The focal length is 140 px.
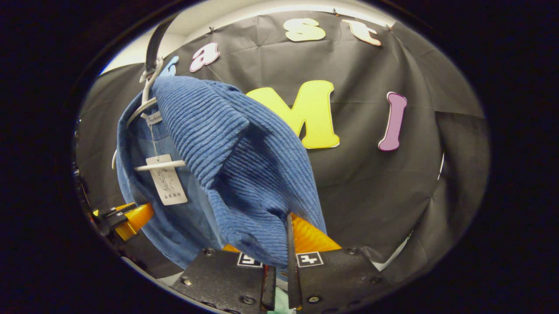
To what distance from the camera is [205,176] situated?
0.241 ft

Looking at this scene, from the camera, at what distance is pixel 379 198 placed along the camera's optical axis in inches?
22.23

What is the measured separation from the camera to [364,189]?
56.0 cm

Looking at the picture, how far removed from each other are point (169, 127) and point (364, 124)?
0.56 metres

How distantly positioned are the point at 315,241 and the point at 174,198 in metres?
0.20

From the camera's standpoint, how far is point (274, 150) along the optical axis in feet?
0.33

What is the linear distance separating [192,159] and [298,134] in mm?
457

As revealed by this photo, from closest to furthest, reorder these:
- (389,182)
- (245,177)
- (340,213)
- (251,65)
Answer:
(245,177) → (251,65) → (389,182) → (340,213)

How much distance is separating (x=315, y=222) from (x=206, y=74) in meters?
0.77

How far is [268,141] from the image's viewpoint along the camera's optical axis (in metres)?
0.10

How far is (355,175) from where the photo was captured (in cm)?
53.6

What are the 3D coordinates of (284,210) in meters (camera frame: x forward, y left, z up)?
(0.120, -0.004, -0.052)

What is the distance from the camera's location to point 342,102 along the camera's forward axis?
444mm

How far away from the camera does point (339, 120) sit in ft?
1.52

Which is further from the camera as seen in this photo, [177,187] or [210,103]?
[177,187]

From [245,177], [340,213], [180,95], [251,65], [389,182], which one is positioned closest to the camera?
[180,95]

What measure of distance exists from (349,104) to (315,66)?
218 mm

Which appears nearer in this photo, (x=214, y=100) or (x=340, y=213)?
(x=214, y=100)

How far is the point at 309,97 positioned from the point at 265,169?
0.45 metres

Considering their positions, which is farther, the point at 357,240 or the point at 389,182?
the point at 357,240

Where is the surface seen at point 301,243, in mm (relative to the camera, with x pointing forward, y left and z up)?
(82, -15, -67)

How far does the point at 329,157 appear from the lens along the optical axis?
0.52 metres

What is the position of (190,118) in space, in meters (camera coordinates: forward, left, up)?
(0.068, 0.055, 0.029)
